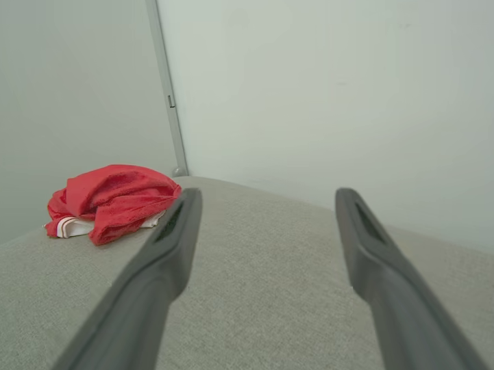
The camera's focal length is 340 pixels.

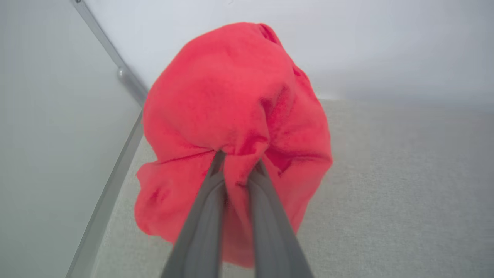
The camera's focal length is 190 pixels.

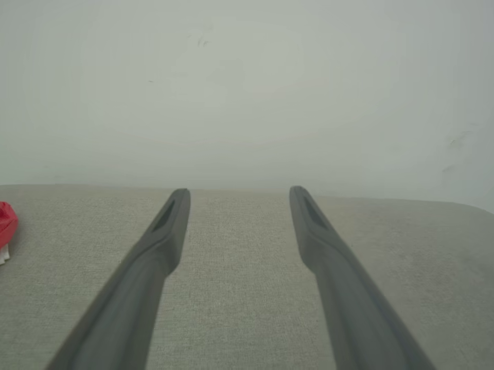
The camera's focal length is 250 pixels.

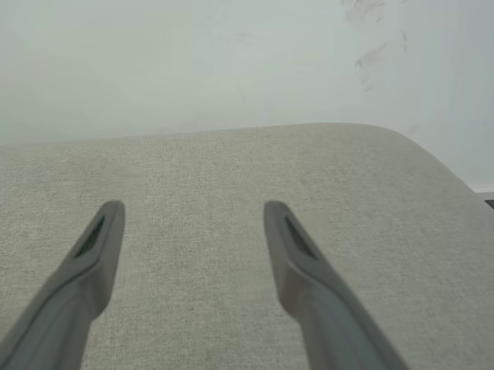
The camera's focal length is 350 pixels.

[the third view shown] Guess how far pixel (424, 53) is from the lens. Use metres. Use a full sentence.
From where the picture was taken, pixel (424, 53) is about 0.572 m away.
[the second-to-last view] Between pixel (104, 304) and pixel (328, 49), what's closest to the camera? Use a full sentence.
Measured from the camera, the closer of pixel (104, 304) and pixel (328, 49) is pixel (104, 304).
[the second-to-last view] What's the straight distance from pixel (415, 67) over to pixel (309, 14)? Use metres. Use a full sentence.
The Euclidean distance from pixel (415, 67) to pixel (309, 14) measures 0.299 m.
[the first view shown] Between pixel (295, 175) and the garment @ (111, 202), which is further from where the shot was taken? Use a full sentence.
Measured from the camera, the farther of the garment @ (111, 202) and pixel (295, 175) is pixel (295, 175).
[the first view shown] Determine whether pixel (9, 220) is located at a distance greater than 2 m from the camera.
No.
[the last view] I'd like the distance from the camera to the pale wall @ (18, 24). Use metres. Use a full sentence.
The pale wall @ (18, 24) has a depth from the camera of 0.479 m.
